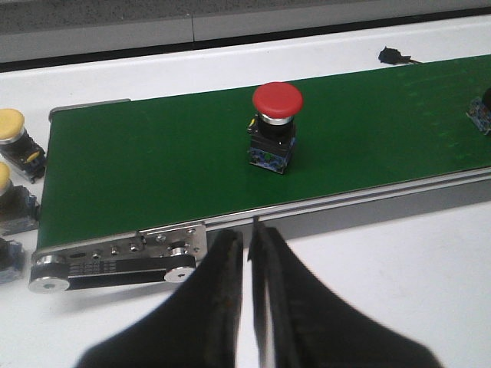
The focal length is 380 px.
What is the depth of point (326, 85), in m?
0.409
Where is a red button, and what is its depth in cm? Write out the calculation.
Pixel: (278, 100)
Opposite edges: (252, 100), (302, 100)
Size in pixels = 302 - 252 = 50 px
Actual size ≈ 3.8 cm
Distance from the camera = focal length × actual size / size in pixels = 380 × 3.8 / 50 = 28.9 cm
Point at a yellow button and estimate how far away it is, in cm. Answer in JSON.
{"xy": [11, 118], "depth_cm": 36.2}
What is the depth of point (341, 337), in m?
0.061
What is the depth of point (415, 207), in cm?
37.8
